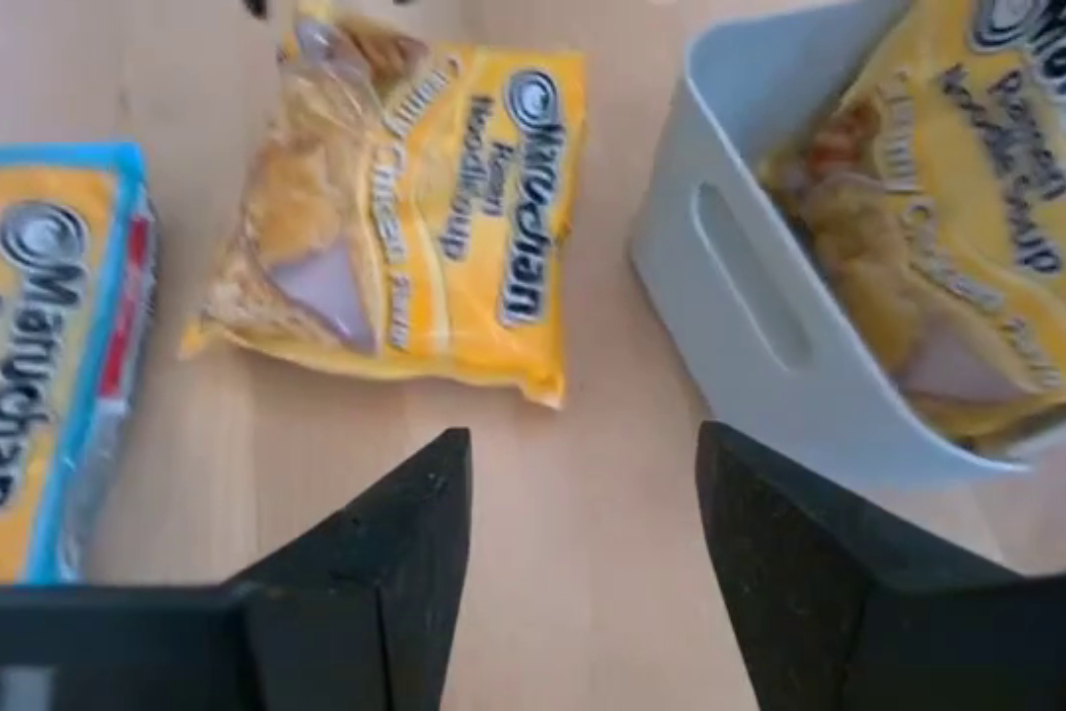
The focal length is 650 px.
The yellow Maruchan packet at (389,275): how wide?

About 10.2 cm.

